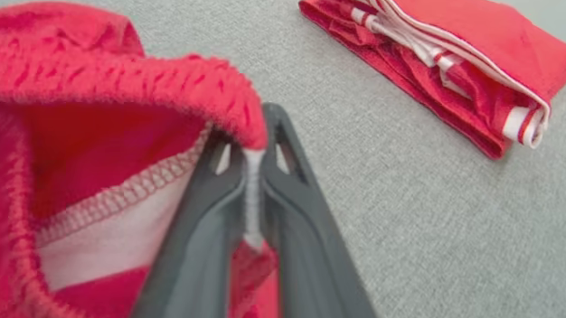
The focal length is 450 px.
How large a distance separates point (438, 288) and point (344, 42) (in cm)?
17.8

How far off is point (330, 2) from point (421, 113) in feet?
0.332

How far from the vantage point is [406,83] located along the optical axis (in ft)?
0.988

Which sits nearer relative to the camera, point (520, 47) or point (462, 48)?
point (462, 48)

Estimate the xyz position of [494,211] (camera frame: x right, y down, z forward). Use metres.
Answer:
(0.113, 0.027, 0.254)

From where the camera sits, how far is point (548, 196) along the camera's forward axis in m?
0.279

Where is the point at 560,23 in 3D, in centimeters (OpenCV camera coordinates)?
(89.3, -43.6, 144.1)

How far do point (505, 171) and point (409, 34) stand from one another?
0.103 meters

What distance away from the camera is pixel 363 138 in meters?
0.257

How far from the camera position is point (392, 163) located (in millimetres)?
251

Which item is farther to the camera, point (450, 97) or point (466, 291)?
point (450, 97)

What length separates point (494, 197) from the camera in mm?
261

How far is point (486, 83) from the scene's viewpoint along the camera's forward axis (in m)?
0.284

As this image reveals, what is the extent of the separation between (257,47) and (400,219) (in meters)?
0.141

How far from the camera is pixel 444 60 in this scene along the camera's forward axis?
0.937 feet

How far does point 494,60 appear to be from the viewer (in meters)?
0.302

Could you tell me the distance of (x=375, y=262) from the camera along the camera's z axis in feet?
0.681

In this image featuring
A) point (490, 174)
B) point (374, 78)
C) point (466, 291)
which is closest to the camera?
point (466, 291)

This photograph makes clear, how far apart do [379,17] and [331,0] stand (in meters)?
0.037

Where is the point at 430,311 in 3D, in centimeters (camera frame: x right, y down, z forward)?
(6.2, 6.4, 20.3)

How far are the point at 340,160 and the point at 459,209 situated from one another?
6.7cm

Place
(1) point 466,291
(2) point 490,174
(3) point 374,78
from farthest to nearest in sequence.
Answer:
1. (3) point 374,78
2. (2) point 490,174
3. (1) point 466,291
